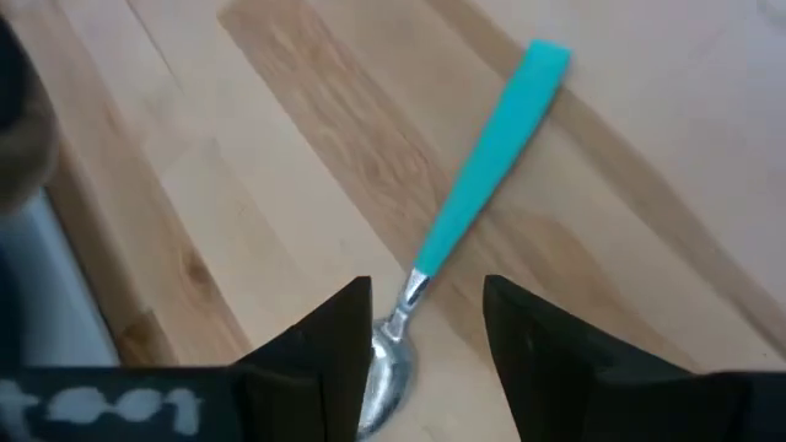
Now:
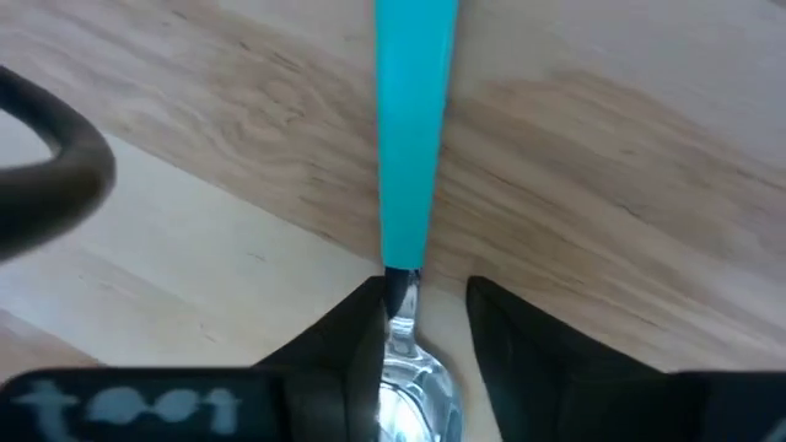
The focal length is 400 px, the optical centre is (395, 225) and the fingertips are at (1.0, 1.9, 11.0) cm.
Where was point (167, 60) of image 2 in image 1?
[360, 120]
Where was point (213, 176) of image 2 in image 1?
[346, 184]
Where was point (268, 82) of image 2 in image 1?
[404, 156]
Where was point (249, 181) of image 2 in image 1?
[365, 196]
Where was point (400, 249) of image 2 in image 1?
[426, 261]
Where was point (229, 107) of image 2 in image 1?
[376, 156]
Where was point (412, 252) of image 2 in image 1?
[432, 263]
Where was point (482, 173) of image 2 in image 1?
[489, 249]
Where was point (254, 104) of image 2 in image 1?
[391, 162]
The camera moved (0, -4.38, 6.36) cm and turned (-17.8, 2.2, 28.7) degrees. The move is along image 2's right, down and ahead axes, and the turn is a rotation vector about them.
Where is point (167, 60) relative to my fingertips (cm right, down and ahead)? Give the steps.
Same point in image 1: (360, 120)
Lens distortion: small
With the camera's turn undone = (360, 120) rotated by (17.8, -2.2, -28.7) degrees = (253, 15)
Disparity in x = 253 − 167 = 86 px
Pixels from centre = 253 − 395 = -142 px
Depth = (focal length × move right − pixels from centre × move ahead) ÷ disparity = (400 × 0 − (-142) × 6.36) ÷ 86 = (0 − (-903.12)) ÷ 86 = 903.12 ÷ 86 = 10.5 cm
Right of the camera = (x − centre x) × depth ÷ focal length = (167 − 395) × 10.5 ÷ 400 = -6.0 cm
Down from the camera = (y − centre y) × depth ÷ focal length = (60 − 225) × 10.5 ÷ 400 = -4.3 cm
Offset = (right, down, depth) − fingertips = (-6.0, -4.3, 10.5) − (1.0, 1.9, 11.0) = (-7.0, -6.2, -0.5) cm
Would the fingertips close on that exact spot? no
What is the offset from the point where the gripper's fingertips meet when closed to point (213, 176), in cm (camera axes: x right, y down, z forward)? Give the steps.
Same point in image 1: (346, 184)
Lens distortion: small
With the camera's turn undone = (346, 184) rotated by (17.8, -2.2, -28.7) degrees = (280, 91)
Disparity in y = 91 − 176 = -85 px
Pixels from centre = 91 − 225 = -134 px
Depth = (focal length × move down − pixels from centre × move ahead) ÷ disparity = (400 × (-4.38) − (-134) × 6.36) ÷ (-85) = (-1752 − (-852.24)) ÷ (-85) = -899.76 ÷ (-85) = 10.6 cm
Right of the camera = (x − centre x) × depth ÷ focal length = (213 − 395) × 10.6 ÷ 400 = -4.8 cm
Down from the camera = (y − centre y) × depth ÷ focal length = (176 − 225) × 10.6 ÷ 400 = -1.3 cm
Offset = (right, down, depth) − fingertips = (-4.8, -1.3, 10.6) − (1.0, 1.9, 11.0) = (-5.8, -3.2, -0.4) cm
Would the fingertips close on that exact spot? no
